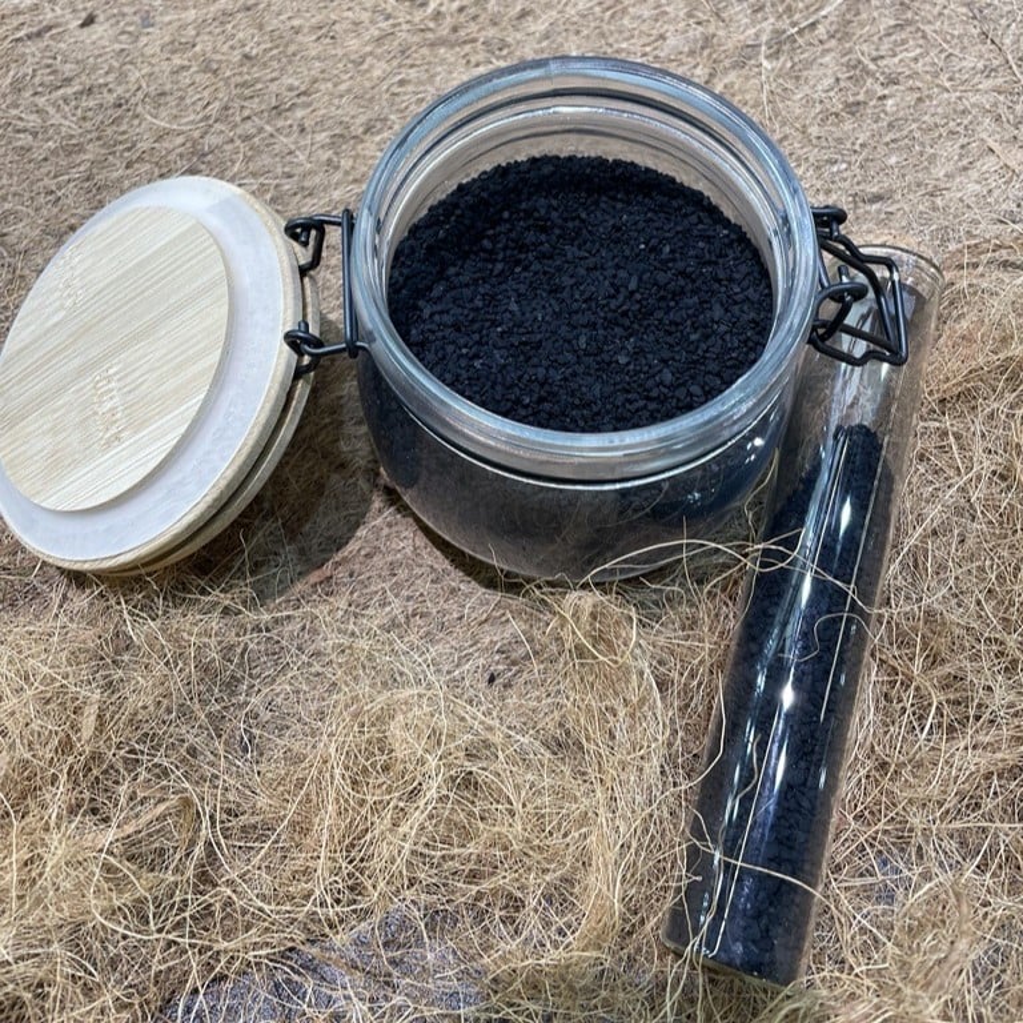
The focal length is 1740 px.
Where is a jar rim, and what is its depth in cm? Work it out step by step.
Pixel: (608, 444)
Opposite edges: (356, 296), (815, 280)
Size in the image = sqrt((815 - 356)^2 + (296 - 280)^2) = 459 px
Physical size ≈ 9.5 cm
Distance = focal length * physical size / size in the image = 1740 * 9.5 / 459 = 36.0 cm
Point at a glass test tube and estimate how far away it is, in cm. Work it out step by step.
Pixel: (802, 657)
Opposite edges: (727, 966), (898, 252)
Size in the image = sqrt((898 - 727)^2 + (966 - 252)^2) = 734 px
Physical size ≈ 16.6 cm
Distance = focal length * physical size / size in the image = 1740 * 16.6 / 734 = 39.4 cm
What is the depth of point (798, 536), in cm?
40.5
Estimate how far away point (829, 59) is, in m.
0.492
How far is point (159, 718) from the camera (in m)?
0.406
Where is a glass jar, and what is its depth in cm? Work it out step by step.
Pixel: (562, 469)
Opposite edges: (554, 573), (610, 61)
Size in the image = sqrt((610 - 554)^2 + (573 - 61)^2) = 515 px
Physical size ≈ 11.2 cm
Distance = focal length * physical size / size in the image = 1740 * 11.2 / 515 = 37.8 cm
